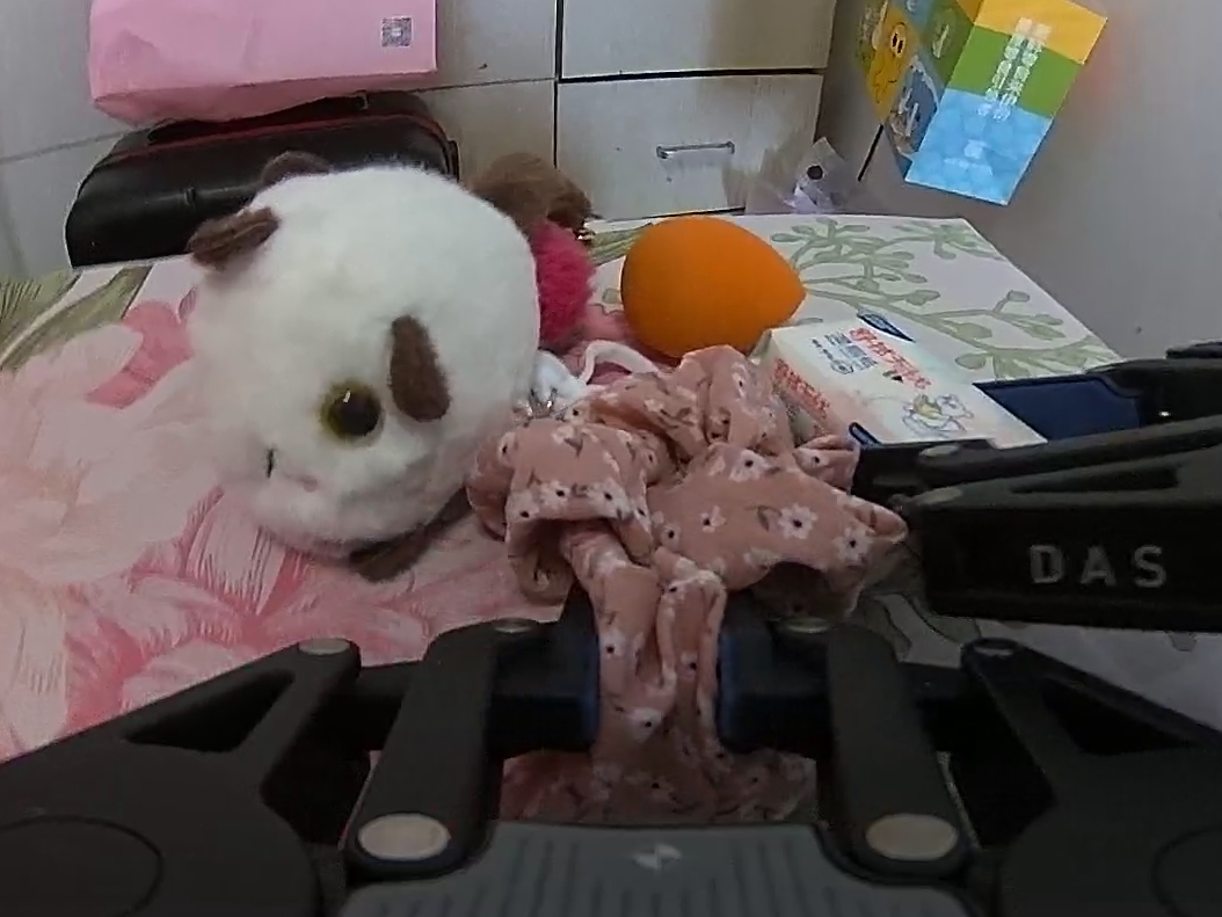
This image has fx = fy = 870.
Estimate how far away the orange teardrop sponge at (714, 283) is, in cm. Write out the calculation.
True size ≈ 5.1 cm
Edge pixels: (620, 291), (798, 277)
Size in pixels = √((798 - 620)² + (291 - 277)²) = 179 px
Depth = focal length × true size / size in pixels = 870 × 5.1 / 179 = 24.8 cm
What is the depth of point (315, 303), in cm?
14.0
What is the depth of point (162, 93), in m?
0.630
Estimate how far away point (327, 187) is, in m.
0.156
